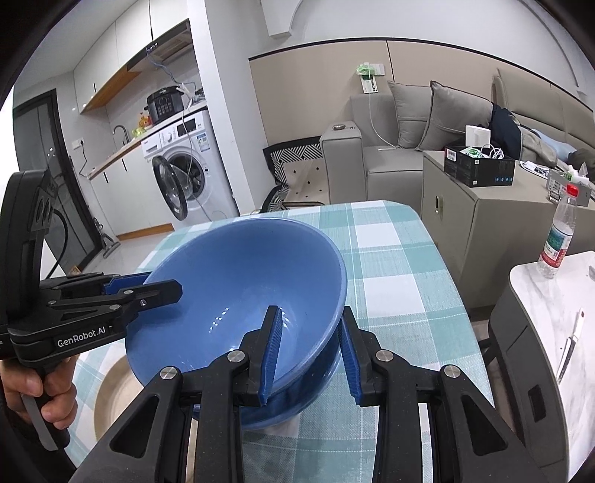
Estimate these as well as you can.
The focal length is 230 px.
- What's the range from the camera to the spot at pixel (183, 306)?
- 18.8 cm.
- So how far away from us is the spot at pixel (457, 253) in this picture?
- 52.5 cm.
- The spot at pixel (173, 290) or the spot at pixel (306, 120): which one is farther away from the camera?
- The spot at pixel (306, 120).
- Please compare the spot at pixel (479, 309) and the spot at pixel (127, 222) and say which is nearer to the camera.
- The spot at pixel (479, 309).
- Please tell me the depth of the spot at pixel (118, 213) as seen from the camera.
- 174.8 cm.
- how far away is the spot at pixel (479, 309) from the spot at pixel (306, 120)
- 165.3 cm.
